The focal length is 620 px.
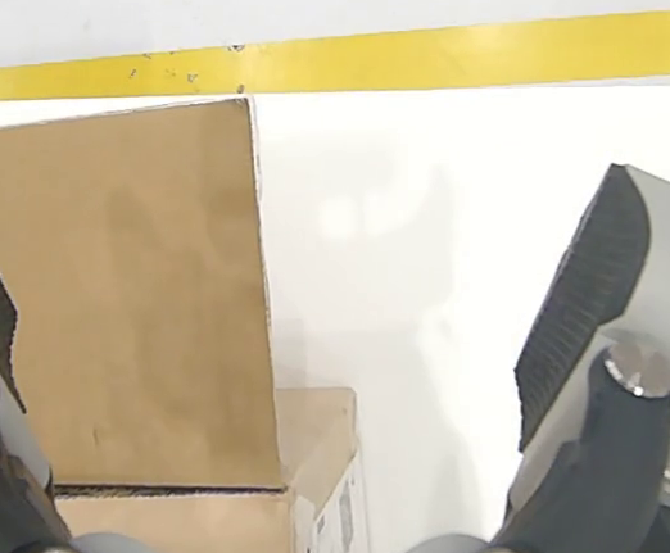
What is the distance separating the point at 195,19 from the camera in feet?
3.085

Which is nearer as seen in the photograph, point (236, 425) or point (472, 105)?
point (236, 425)

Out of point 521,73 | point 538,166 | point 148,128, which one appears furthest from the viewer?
point 521,73

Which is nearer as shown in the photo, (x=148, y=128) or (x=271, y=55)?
(x=148, y=128)

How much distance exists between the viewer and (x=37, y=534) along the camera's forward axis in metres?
0.071

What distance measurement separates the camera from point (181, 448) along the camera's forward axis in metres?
0.195

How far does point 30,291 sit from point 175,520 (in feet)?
0.272

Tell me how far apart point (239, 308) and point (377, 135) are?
18.3 centimetres

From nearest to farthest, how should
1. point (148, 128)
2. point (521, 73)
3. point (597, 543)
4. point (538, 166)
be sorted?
1. point (597, 543)
2. point (148, 128)
3. point (538, 166)
4. point (521, 73)

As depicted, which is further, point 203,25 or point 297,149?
point 203,25

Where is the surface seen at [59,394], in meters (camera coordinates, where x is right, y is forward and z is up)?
(-0.088, 0.200, -0.039)

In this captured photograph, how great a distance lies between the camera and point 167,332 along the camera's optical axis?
0.193 m

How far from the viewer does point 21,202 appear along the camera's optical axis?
19.6 cm

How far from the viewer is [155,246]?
19.1 cm

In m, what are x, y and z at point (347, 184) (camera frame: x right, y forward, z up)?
(0.003, 0.348, 0.045)

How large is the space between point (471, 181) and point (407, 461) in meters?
0.149

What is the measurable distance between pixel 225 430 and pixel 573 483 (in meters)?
0.136

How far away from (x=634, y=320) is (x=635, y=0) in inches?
36.30

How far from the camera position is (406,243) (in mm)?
344

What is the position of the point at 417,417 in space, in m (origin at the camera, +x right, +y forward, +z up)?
(0.040, 0.348, -0.077)

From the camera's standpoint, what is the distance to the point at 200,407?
19.3cm

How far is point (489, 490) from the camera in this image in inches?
13.50

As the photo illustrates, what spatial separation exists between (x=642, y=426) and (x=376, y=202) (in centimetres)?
27.5
